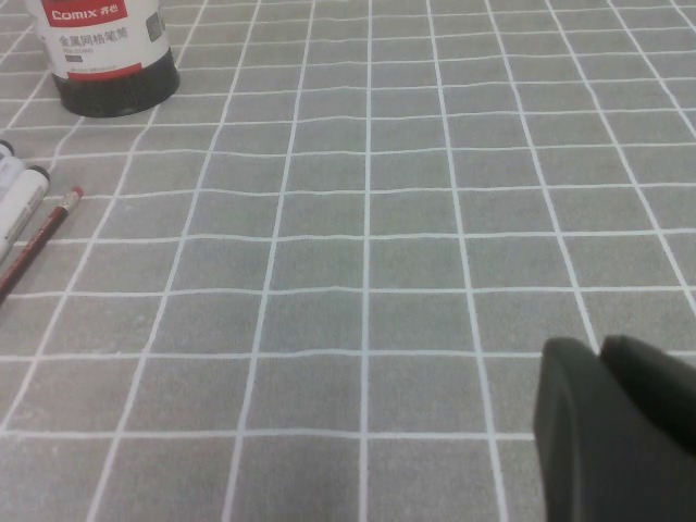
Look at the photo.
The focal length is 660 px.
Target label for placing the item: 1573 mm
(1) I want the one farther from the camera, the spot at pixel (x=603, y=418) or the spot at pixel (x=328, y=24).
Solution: The spot at pixel (x=328, y=24)
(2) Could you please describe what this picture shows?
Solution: A grey surface with a white grid has a labelled Comix container, white markers and a dark red pencil on its left side, with part of a black gripper at the lower right.
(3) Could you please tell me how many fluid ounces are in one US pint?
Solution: There are 16 US fluid ounces in one US pint.
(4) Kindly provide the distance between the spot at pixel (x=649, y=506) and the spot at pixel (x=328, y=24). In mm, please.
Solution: Roughly 506 mm
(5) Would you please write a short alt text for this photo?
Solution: A mostly empty grey grid surface with stationery along the left side.
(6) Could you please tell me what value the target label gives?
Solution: 1573 mm
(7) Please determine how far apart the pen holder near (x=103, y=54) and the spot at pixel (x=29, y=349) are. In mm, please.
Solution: Roughly 207 mm
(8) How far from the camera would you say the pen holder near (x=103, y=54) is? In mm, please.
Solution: Roughly 412 mm
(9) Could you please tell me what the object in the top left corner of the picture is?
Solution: A Comix pen holder
